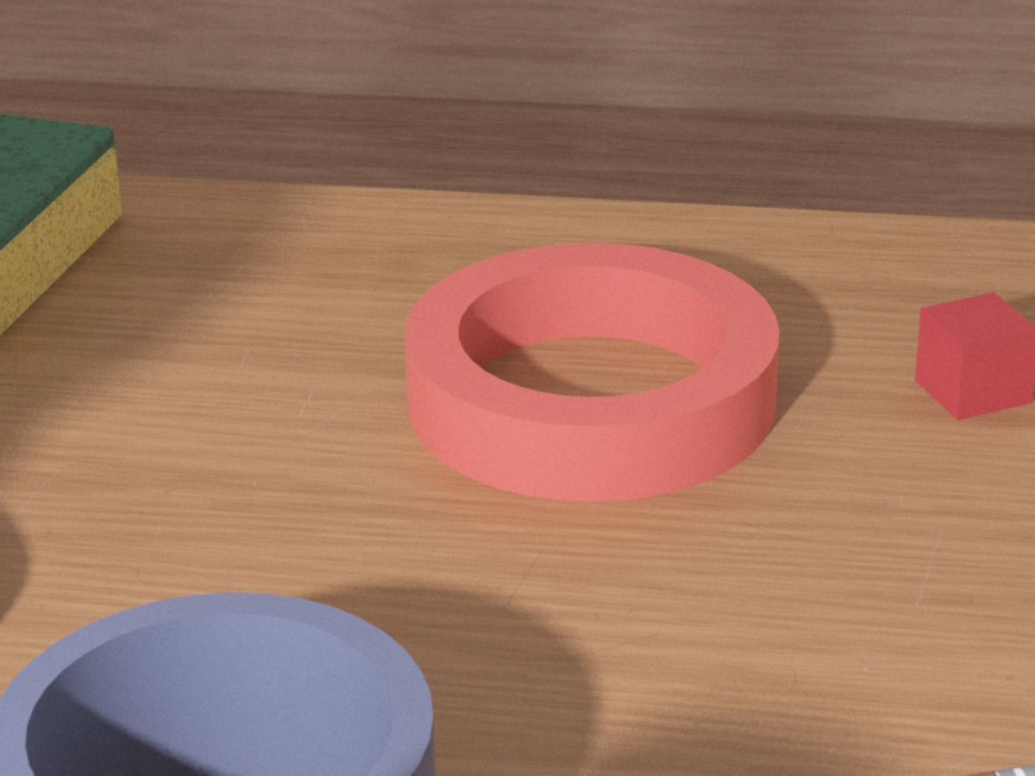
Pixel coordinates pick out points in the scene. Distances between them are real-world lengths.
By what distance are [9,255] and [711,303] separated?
0.213 metres

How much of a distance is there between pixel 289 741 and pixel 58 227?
0.271 meters

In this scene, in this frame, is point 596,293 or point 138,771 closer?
point 138,771

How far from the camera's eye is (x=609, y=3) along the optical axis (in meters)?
3.074

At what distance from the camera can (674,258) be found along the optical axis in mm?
754

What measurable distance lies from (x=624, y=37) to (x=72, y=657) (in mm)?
2606

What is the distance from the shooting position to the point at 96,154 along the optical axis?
2.654 feet

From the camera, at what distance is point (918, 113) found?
309.1 cm

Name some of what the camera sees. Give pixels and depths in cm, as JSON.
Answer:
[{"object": "block", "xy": [975, 355], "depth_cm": 70.9}]

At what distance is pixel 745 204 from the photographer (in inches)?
114.11

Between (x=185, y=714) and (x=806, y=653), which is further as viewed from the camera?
(x=806, y=653)

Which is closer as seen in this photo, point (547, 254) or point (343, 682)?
point (343, 682)

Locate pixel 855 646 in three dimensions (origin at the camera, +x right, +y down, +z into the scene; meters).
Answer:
(0.084, 0.064, 0.626)

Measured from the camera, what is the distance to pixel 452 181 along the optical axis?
2.962m

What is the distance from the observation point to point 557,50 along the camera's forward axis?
3.114 metres

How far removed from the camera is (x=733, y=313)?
72.4cm

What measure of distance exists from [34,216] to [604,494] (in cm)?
21.1

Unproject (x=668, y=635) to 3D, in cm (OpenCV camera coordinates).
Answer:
(3.8, 6.2, 63.1)
